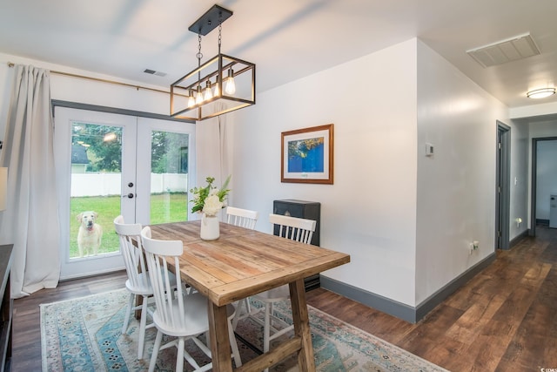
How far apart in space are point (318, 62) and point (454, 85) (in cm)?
148

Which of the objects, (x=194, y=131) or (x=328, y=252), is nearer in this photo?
(x=328, y=252)

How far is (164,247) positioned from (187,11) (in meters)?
1.74

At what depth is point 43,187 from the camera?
308 cm

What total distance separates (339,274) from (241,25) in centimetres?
255

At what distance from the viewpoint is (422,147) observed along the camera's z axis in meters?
2.54

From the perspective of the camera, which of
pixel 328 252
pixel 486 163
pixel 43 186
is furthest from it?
pixel 486 163

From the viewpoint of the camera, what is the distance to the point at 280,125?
3811 mm

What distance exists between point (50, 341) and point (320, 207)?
103 inches

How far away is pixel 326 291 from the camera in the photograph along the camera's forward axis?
124 inches

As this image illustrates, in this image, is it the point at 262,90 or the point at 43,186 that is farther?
the point at 262,90

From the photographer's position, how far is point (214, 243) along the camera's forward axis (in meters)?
2.08

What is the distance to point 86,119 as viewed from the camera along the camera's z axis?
3.45m

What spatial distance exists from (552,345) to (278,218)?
7.43ft

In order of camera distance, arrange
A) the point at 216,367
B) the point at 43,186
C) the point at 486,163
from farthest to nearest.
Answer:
the point at 486,163
the point at 43,186
the point at 216,367

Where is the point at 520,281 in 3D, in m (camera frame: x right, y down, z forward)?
(2.92, 1.16, 3.47)

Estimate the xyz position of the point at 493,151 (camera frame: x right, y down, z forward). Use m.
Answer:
(3.16, -0.51, 4.22)

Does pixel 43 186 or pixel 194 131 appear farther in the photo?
pixel 194 131

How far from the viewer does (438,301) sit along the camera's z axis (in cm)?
282

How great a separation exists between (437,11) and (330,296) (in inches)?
105

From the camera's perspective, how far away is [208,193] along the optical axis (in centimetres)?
214

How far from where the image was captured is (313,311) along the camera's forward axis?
2.66 metres

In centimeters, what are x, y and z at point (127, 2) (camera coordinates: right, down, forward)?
(-106, -130, 203)
